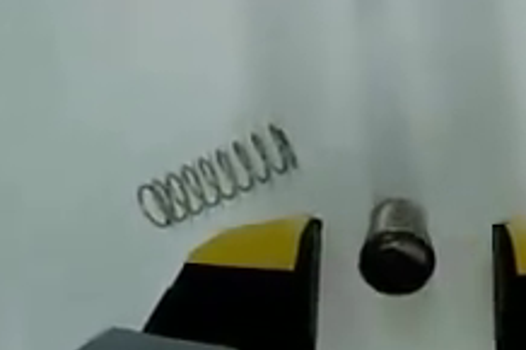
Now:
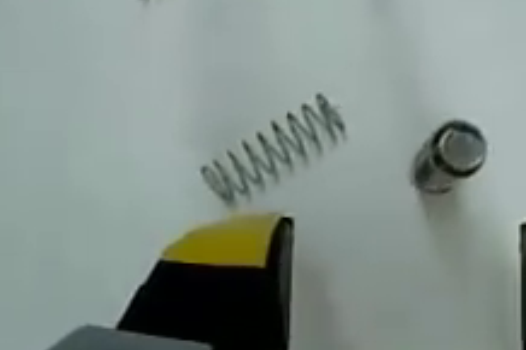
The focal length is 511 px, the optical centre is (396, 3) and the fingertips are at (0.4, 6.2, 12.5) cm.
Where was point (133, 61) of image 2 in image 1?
[86, 53]
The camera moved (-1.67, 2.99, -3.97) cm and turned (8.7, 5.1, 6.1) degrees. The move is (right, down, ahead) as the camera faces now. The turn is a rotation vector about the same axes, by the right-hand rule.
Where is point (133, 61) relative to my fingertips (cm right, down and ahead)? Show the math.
Match in image 1: (86, 53)
Lens distortion: significant, but it mostly cancels in the depth
With the camera's turn undone = (86, 53) rotated by (-8.7, -5.1, -6.1) degrees = (20, 178)
Parallax in y = 178 − 61 = 117 px
Pixels from centre = 178 − 3 = 175 px
Depth = (focal length × move down − pixels from centre × move ahead) ÷ parallax = (511 × 2.99 − 175 × (-3.97)) ÷ 117 = (1527.89 − (-694.75)) ÷ 117 = 2222.64 ÷ 117 = 19.0 cm
Right of the camera ≈ -10.8 cm
Down from the camera ≈ 2.4 cm
From the fingertips = (right, down, depth) − fingertips = (-10.8, 2.4, 19.0) − (0.4, 6.2, 12.5) = (-11.2, -3.8, 6.5) cm
Between the fingers? no
